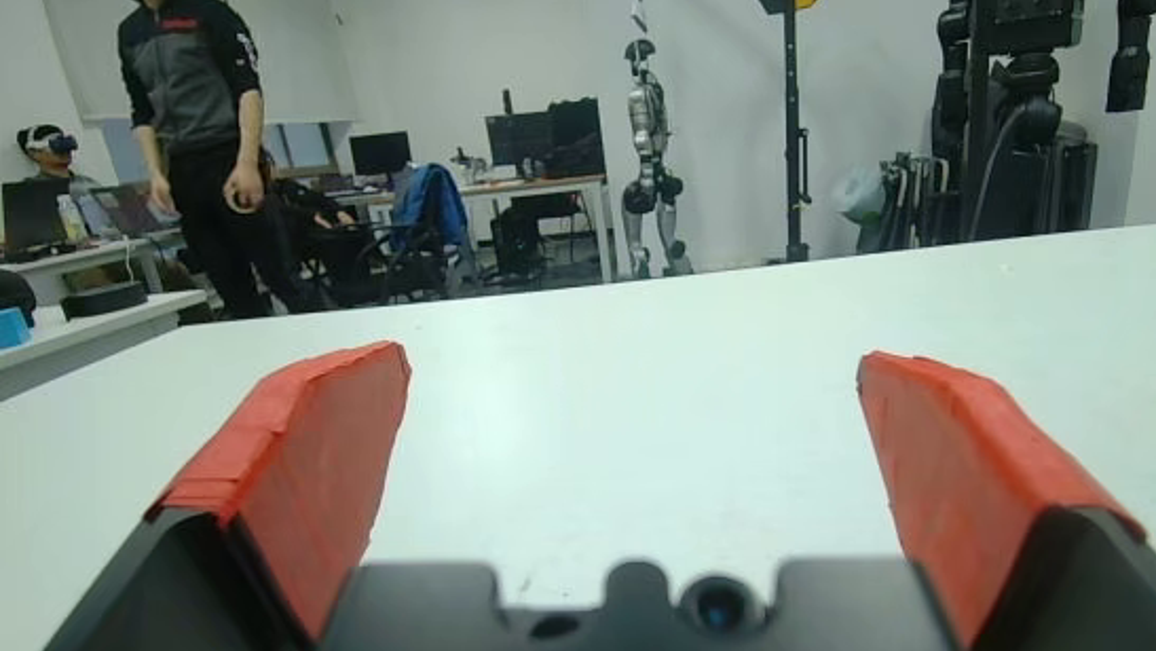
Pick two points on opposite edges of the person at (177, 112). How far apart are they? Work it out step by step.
Actual span ≈ 39.7 cm
Edges: (131, 121), (262, 98)
Span in pixels = √((262 - 131)² + (121 - 98)²) = 133 px
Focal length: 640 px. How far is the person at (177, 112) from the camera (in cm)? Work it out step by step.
Distance = focal length × actual span / span in pixels = 640 × 39.7 / 133 = 191.0 cm
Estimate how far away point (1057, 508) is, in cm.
7.4
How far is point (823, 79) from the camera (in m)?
2.326
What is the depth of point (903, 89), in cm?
227.7
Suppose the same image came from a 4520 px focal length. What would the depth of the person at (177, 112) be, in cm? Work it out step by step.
Distance = focal length × actual span / span in pixels = 4520 × 39.7 / 133 = 1349.2 cm
